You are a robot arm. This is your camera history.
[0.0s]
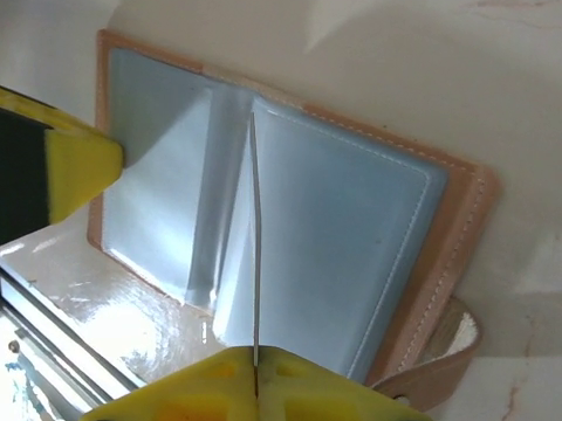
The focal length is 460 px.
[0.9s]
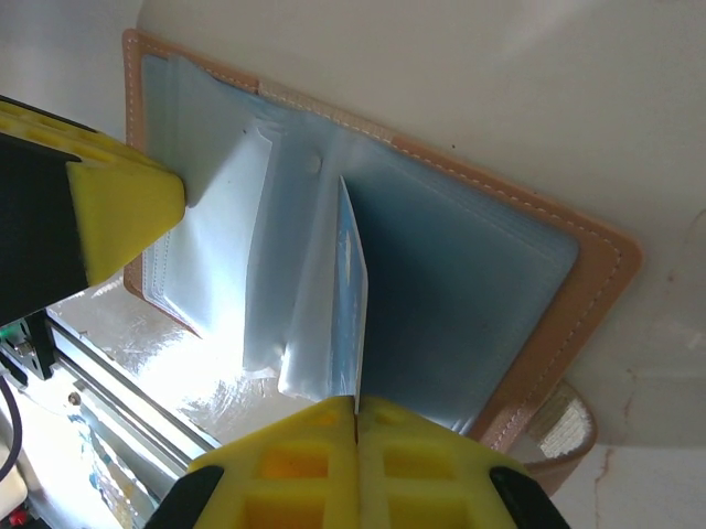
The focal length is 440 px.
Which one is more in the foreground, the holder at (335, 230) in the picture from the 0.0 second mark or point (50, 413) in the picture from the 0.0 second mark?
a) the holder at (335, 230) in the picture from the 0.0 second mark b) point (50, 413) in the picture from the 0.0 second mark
a
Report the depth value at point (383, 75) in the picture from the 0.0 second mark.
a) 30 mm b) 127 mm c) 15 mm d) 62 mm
b
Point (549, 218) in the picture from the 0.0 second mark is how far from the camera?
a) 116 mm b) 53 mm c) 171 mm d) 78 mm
a
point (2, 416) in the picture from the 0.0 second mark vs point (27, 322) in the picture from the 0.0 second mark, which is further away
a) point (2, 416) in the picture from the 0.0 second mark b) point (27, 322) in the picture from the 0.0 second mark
a
